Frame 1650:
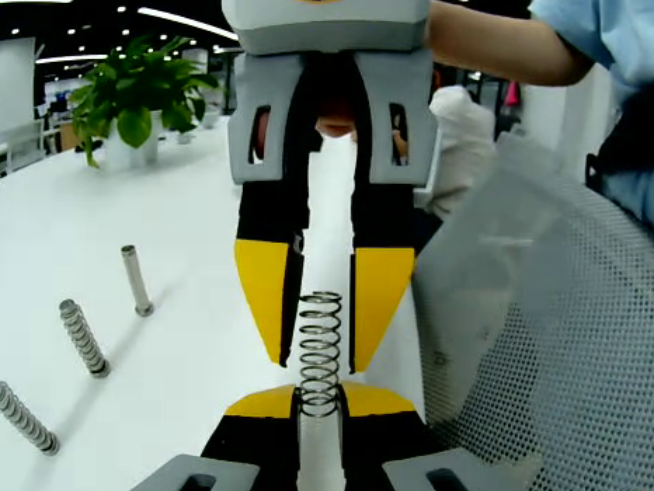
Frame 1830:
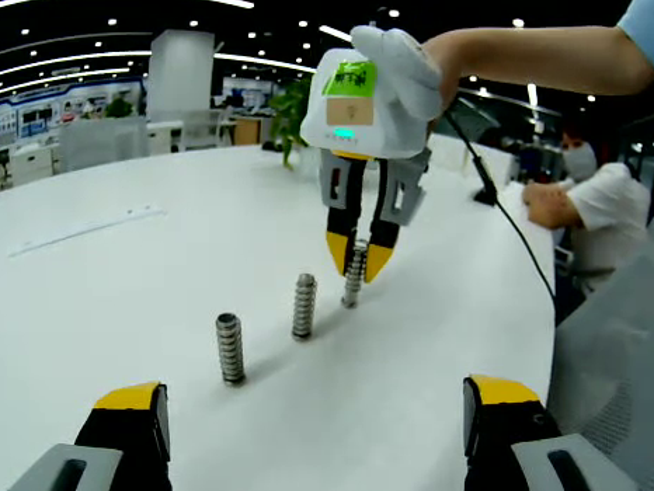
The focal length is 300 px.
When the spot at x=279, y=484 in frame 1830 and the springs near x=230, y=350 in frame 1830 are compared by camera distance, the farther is the springs near x=230, y=350 in frame 1830.
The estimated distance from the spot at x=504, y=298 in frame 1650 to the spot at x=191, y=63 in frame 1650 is 0.661 meters.
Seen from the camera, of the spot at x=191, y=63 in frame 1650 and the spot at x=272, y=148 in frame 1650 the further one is the spot at x=191, y=63 in frame 1650.
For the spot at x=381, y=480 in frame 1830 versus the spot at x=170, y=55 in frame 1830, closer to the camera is the spot at x=381, y=480 in frame 1830.
